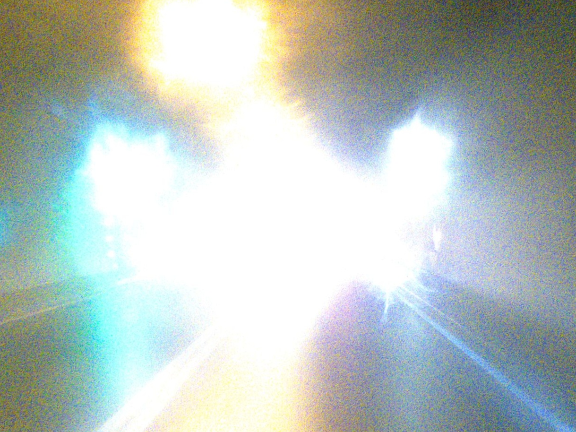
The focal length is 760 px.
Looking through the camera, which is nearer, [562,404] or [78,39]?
[562,404]

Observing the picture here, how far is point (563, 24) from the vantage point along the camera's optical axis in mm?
10152

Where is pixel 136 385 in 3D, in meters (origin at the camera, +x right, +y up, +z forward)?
(-1.45, -1.55, 7.39)

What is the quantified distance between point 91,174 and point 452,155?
10.5 metres

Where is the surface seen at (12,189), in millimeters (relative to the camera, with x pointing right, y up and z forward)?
(-6088, 554, 17383)

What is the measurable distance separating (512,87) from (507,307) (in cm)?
373

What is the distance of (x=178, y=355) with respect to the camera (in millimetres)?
9304

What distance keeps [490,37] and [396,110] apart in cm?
1014

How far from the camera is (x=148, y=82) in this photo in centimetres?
1889

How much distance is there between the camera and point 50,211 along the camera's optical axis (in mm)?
19419

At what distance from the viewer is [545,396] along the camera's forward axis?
685 centimetres

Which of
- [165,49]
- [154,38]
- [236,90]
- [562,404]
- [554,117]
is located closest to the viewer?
[562,404]

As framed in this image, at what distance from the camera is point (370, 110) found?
78.1ft

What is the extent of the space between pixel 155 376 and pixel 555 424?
3748mm

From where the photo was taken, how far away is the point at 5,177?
16.7 meters

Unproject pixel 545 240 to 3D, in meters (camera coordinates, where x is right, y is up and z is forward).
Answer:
(4.20, -0.38, 12.20)

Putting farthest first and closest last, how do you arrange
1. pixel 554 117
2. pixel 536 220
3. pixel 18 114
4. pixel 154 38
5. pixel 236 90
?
1. pixel 236 90
2. pixel 18 114
3. pixel 154 38
4. pixel 536 220
5. pixel 554 117

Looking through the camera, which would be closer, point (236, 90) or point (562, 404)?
point (562, 404)

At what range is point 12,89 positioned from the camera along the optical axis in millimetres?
15991

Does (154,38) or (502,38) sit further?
(154,38)

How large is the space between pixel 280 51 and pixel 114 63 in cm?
375

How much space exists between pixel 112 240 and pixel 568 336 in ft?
59.4

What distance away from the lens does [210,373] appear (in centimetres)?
838
